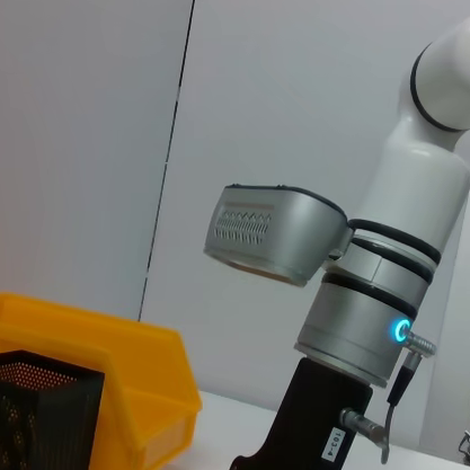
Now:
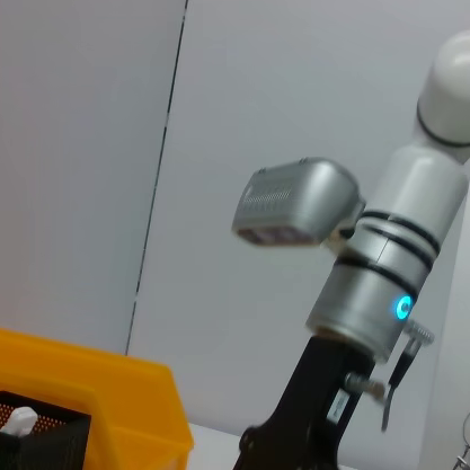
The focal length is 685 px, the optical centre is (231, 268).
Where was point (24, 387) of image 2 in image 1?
[41, 347]
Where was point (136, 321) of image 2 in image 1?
[148, 292]
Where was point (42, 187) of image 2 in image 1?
[57, 159]
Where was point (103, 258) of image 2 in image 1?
[115, 229]
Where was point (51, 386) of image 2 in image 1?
[66, 346]
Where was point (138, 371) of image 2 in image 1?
[149, 336]
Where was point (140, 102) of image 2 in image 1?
[152, 75]
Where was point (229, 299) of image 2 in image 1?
[238, 270]
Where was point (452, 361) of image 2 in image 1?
[462, 337]
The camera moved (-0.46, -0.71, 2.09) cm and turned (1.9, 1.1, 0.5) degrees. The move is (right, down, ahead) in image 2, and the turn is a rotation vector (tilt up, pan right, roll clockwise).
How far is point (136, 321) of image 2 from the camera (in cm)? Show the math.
Same point in image 1: (148, 292)
Lens distortion: small
Without the rotation = (148, 292) rotated by (-1.9, -1.1, -0.5) degrees = (135, 316)
Disparity in y = 316 - 321 = -5 px, too small to triangulate
Depth by eye: about 95.8 cm
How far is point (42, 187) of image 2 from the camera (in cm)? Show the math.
Same point in image 1: (57, 159)
Lens distortion: small
Without the rotation = (57, 159) rotated by (-1.9, -1.1, -0.5) degrees = (43, 183)
Disparity in y = 183 - 187 = -4 px, too small to triangulate
Depth by eye: about 72.2 cm
